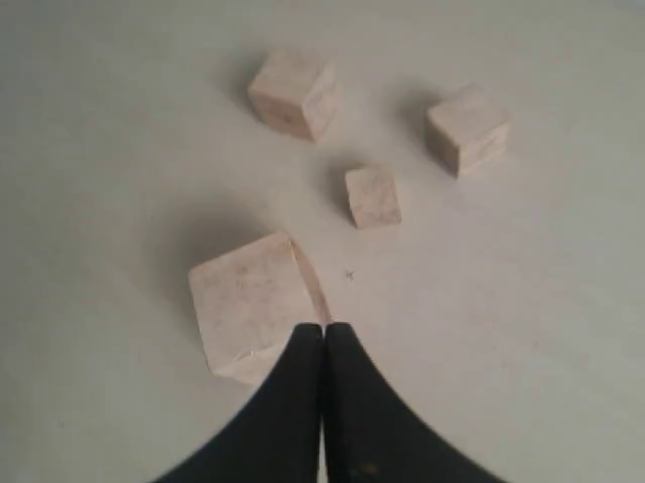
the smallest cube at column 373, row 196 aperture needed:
4.0 cm.
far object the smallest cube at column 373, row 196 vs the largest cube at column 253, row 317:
The smallest cube.
